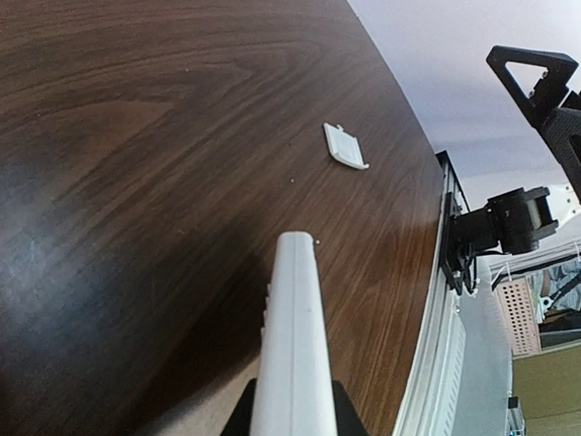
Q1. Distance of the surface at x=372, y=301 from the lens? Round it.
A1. 25 centimeters

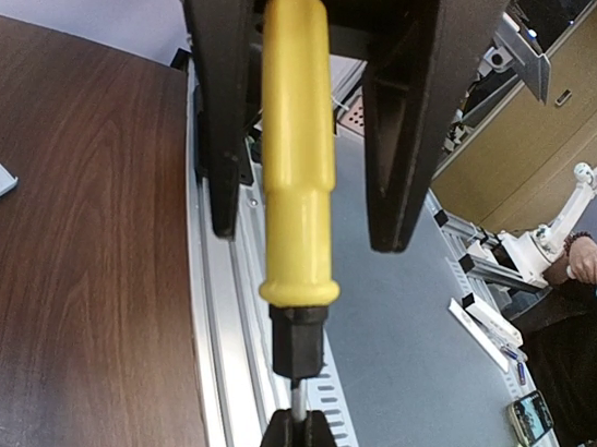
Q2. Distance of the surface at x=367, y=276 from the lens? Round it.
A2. 43 centimeters

